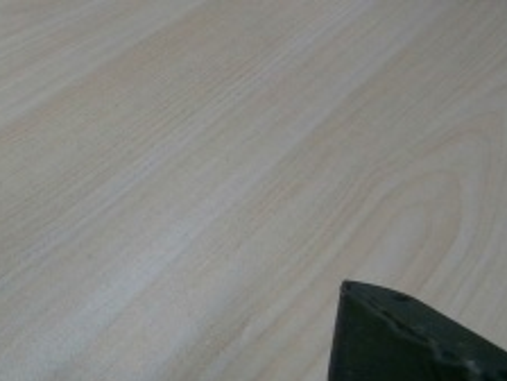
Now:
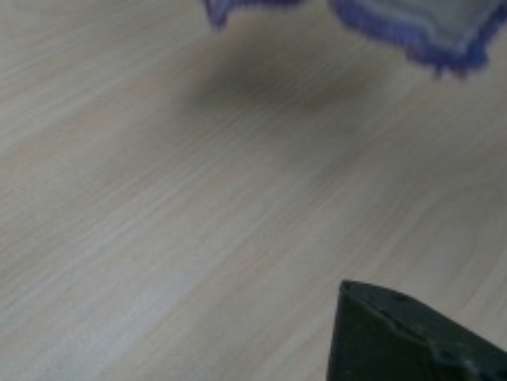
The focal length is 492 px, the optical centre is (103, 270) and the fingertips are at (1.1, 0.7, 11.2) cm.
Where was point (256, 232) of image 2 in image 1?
[213, 225]
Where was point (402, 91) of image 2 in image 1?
[360, 79]
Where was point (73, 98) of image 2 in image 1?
[30, 97]
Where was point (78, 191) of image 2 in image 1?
[33, 190]
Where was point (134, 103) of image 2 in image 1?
[91, 99]
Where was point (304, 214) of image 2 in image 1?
[261, 205]
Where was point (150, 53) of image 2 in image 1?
[108, 49]
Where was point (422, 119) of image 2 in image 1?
[379, 106]
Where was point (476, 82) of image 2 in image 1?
[434, 67]
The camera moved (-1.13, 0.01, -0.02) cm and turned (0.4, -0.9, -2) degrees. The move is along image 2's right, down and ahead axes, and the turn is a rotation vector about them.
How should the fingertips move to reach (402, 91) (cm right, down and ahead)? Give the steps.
Same point in image 1: (360, 79)
Lens distortion: small
With the camera's turn undone = (360, 79) rotated by (-0.4, 0.9, 2) degrees = (376, 91)
Disparity in x = 376 - 402 = -26 px
Pixels from centre = 376 - 103 = 273 px
Depth = (focal length · move right - pixels from centre · move ahead) / disparity = (492 · (-1.13) - 273 · (-0.02)) / (-26) = (-555.96 - (-5.46)) / (-26) = -550.5 / (-26) = 21.2 cm
Right of the camera = (x - centre x) · depth / focal length = (402 - 103) · 21.2 / 492 = 12.9 cm
Down from the camera = (y - centre y) · depth / focal length = (91 - 270) · 21.2 / 492 = -7.7 cm
Offset = (right, down, depth) - fingertips = (12.9, -7.7, 21.2) - (1.1, 0.7, 11.2) = (11.8, -8.4, 10.0) cm
Would closing now pinch that exact spot? no
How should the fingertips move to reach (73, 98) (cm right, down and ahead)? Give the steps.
Same point in image 1: (30, 97)
Lens distortion: small
With the camera's turn undone = (30, 97) rotated by (-0.4, 0.9, 2) degrees = (44, 99)
Disparity in x = 44 - 73 = -29 px
Pixels from centre = 44 - 103 = -59 px
Depth = (focal length · move right - pixels from centre · move ahead) / disparity = (492 · (-1.13) - (-59) · (-0.02)) / (-29) = (-555.96 - 1.18) / (-29) = -557.14 / (-29) = 19.2 cm
Right of the camera = (x - centre x) · depth / focal length = (73 - 103) · 19.2 / 492 = -1.2 cm
Down from the camera = (y - centre y) · depth / focal length = (98 - 270) · 19.2 / 492 = -6.7 cm
Offset = (right, down, depth) - fingertips = (-1.2, -6.7, 19.2) - (1.1, 0.7, 11.2) = (-2.3, -7.4, 8.0) cm
Would closing now pinch that exact spot? no
